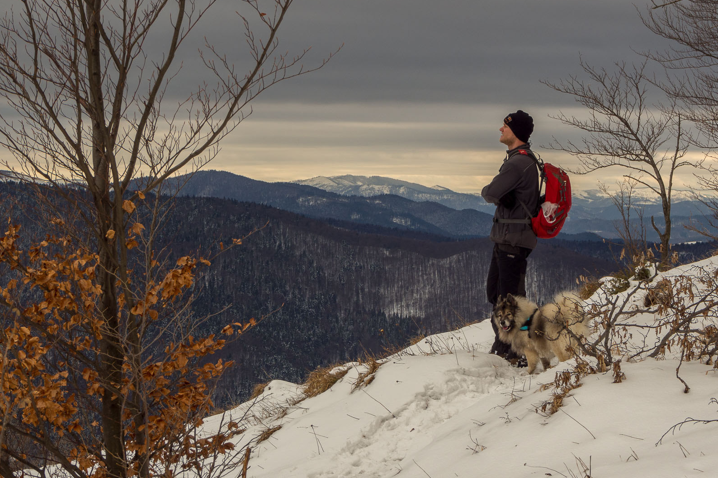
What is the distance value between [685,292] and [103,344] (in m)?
5.94

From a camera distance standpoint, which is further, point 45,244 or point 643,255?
point 643,255

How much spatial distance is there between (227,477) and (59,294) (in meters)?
3.81

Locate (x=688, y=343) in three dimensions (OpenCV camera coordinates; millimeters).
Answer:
(2798, 885, 4571)

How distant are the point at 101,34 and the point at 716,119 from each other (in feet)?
43.4

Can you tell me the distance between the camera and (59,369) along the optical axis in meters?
3.60

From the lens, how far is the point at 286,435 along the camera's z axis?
659 centimetres

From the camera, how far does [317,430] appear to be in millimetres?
6238

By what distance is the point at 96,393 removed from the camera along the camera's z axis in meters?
3.56

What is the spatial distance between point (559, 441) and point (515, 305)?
260cm

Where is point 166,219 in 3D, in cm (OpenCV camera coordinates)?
(-137, -14, 401)

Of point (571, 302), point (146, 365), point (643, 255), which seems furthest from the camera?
point (643, 255)

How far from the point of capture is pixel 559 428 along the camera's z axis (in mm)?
3960

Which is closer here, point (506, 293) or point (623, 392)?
point (623, 392)

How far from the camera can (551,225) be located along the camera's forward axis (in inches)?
236

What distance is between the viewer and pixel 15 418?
11.9ft

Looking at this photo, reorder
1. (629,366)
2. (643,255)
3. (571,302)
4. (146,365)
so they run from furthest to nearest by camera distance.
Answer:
(643,255) > (571,302) > (629,366) > (146,365)

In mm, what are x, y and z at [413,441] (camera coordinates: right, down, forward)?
(544, 1991, 5411)

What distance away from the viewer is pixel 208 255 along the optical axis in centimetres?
401

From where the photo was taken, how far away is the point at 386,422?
19.1 ft

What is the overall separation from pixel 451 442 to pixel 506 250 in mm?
2280

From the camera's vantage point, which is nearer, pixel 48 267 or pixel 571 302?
pixel 48 267

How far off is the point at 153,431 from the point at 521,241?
4082 millimetres
